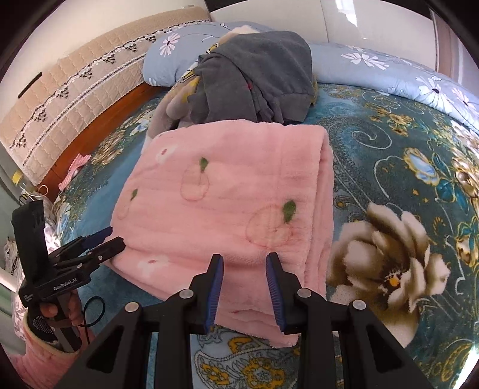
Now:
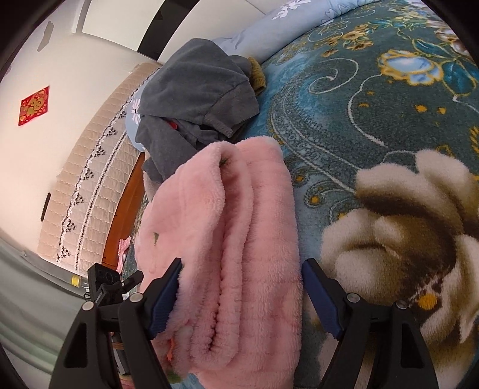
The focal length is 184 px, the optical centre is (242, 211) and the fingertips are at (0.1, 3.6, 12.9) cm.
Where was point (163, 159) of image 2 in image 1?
[221, 105]
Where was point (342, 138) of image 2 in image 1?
[365, 179]
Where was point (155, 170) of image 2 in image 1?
[205, 108]
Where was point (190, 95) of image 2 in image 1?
[274, 74]
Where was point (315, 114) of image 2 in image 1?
[352, 154]
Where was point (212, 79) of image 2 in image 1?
[293, 75]
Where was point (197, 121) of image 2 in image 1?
[267, 97]
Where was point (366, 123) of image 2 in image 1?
[382, 180]
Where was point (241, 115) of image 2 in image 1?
[293, 115]
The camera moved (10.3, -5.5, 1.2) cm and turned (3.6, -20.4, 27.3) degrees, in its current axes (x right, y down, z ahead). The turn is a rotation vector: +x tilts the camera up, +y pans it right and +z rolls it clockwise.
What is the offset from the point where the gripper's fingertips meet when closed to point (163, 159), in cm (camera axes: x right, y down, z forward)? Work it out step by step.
Match in image 1: (221, 105)
Lens distortion: large, but it has little effect on this depth
Without the rotation = (221, 105) rotated by (-3.6, 20.4, -27.3) degrees = (243, 127)
Parallax in x = 243 − 163 = 80 px
Pixels from centre = 243 − 242 = 1 px
Depth = (focal length × move right − pixels from centre × move ahead) / parallax = (184 × 10.3 − 1 × 1.2) / 80 = (1895.2 − 1.2) / 80 = 1894 / 80 = 23.7 cm
Right of the camera ≈ -11.4 cm
Down from the camera ≈ -7.3 cm
From the fingertips = (right, down, depth) − fingertips = (-11.4, -7.3, 23.7) − (0.1, 3.6, 12.9) = (-11.5, -10.9, 10.8) cm
Would the fingertips close on that exact spot? no
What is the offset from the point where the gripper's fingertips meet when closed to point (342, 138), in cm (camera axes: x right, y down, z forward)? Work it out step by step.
Match in image 1: (365, 179)
Lens distortion: too large to triangulate
Depth ≈ 13.0 cm
Right of the camera ≈ 8.4 cm
Down from the camera ≈ -6.2 cm
From the fingertips = (right, down, depth) − fingertips = (8.4, -6.2, 13.0) − (0.1, 3.6, 12.9) = (8.3, -9.8, 0.1) cm
Would the fingertips close on that exact spot? no
